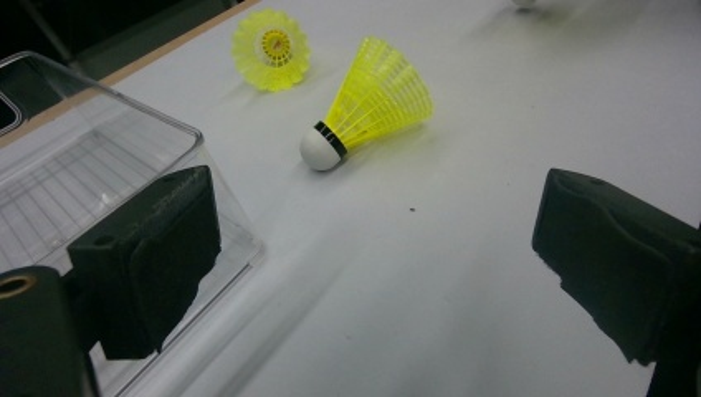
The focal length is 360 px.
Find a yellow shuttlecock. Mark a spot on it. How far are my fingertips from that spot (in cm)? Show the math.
Where the fingertips would meet: pixel (383, 219), depth ~ 11.2 cm
Yellow shuttlecock: pixel (268, 40), depth ~ 30.4 cm
Ahead = object depth - fingertip depth = 30.4 - 11.2 = 19.2 cm
Right of the fingertips ~ -7.9 cm
Down from the fingertips ~ -14.1 cm
Straight-line distance = sqrt(ahead**2 + right**2 + down**2) = sqrt(19.2**2 + (-7.9)**2 + (-14.1)**2) = 25.1 cm
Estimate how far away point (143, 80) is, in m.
0.393
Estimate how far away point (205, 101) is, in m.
0.331
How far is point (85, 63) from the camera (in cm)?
145.7
